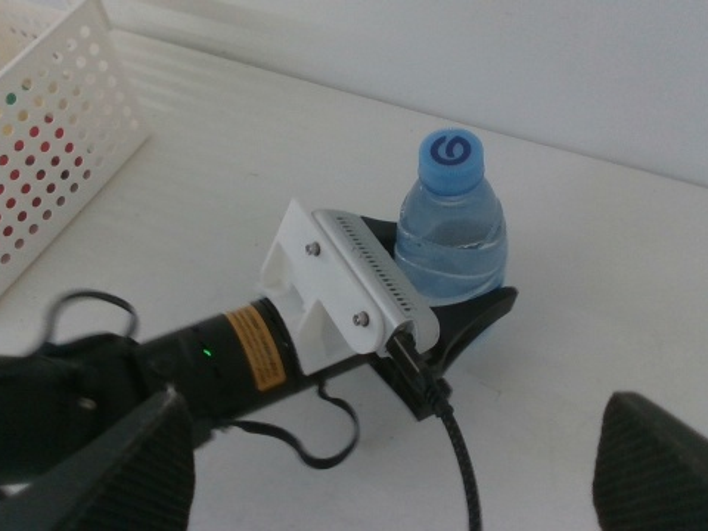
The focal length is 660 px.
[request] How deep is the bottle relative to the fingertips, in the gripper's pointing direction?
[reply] Approx. 22.8 cm.
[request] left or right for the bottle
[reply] Right.
